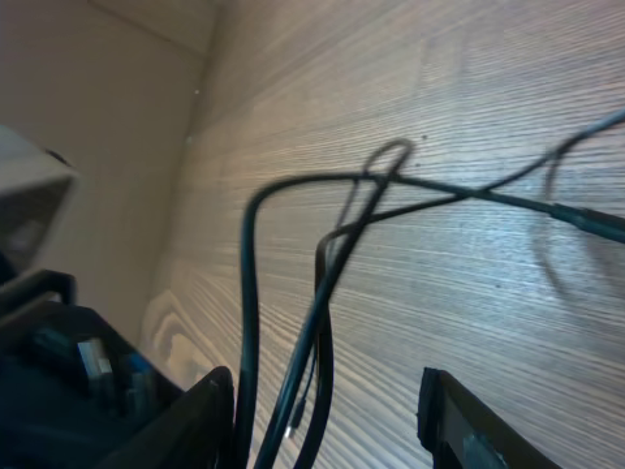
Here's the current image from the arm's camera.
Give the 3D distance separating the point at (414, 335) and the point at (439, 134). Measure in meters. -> 0.125m.
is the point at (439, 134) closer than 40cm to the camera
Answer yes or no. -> Yes.
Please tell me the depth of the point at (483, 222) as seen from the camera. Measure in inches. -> 8.8in.
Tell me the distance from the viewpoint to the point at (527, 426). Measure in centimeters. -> 18.0cm.
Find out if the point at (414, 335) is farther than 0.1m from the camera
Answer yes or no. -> Yes.
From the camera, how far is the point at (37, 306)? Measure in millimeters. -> 146mm.
